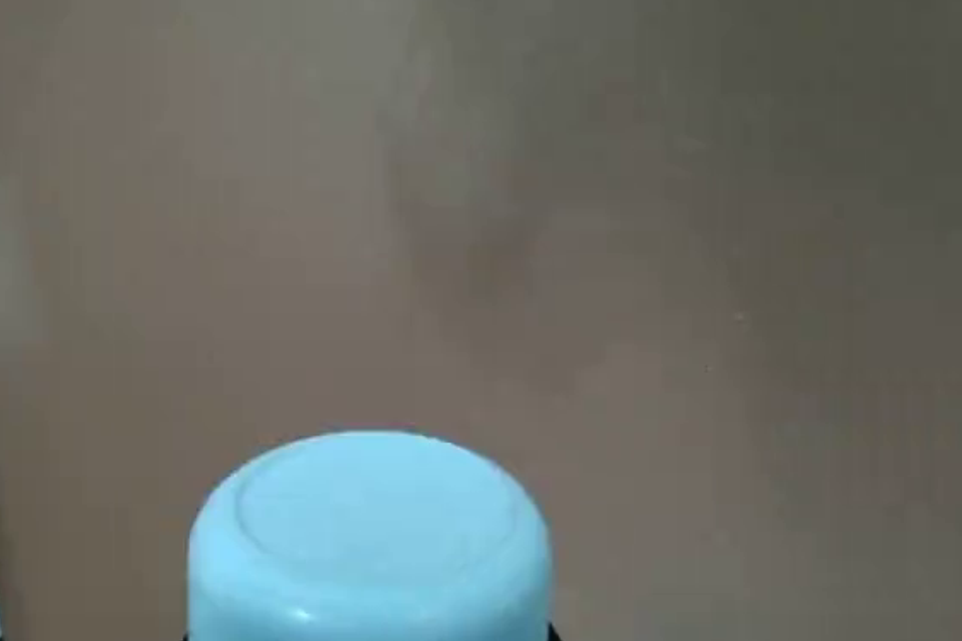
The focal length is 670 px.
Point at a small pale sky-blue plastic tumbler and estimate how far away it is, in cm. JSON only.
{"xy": [371, 566], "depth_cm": 10.2}
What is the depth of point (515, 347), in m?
0.379
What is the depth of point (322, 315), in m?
0.406
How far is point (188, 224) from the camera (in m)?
0.425
